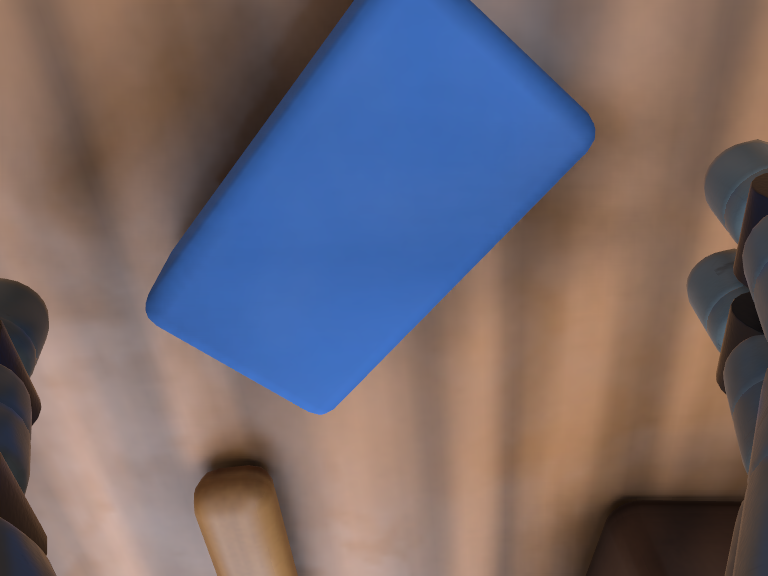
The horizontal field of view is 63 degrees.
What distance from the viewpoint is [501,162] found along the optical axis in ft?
0.385

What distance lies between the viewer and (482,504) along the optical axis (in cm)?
20.7

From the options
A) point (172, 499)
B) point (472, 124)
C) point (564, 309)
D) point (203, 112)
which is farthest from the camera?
point (172, 499)

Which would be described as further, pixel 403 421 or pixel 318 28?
pixel 403 421

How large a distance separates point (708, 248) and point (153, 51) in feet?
0.467

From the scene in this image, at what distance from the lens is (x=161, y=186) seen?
14.7 centimetres

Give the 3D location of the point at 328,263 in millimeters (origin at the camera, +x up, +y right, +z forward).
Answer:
(5, -11, 126)

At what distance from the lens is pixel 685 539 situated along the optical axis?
7.62 inches

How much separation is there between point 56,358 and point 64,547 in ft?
0.258

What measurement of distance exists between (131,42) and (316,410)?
0.293 feet

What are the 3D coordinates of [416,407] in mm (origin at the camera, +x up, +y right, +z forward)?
(-35, 10, 185)

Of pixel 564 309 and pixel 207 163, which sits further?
pixel 564 309

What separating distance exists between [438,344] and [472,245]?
5.4 centimetres

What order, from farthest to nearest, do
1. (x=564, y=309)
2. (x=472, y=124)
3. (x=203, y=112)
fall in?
(x=564, y=309) → (x=203, y=112) → (x=472, y=124)

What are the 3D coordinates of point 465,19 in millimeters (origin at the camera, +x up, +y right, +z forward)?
(45, 14, 105)

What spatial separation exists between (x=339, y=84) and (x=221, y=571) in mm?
154

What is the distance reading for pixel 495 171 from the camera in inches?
4.65

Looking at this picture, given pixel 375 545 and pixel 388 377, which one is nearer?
pixel 388 377

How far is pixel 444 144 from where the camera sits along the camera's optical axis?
11.5 cm

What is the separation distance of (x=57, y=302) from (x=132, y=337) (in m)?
0.020

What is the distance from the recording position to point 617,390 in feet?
0.609

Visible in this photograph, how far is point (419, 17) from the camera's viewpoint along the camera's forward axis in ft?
0.341

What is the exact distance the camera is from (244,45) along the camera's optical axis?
5.23 inches
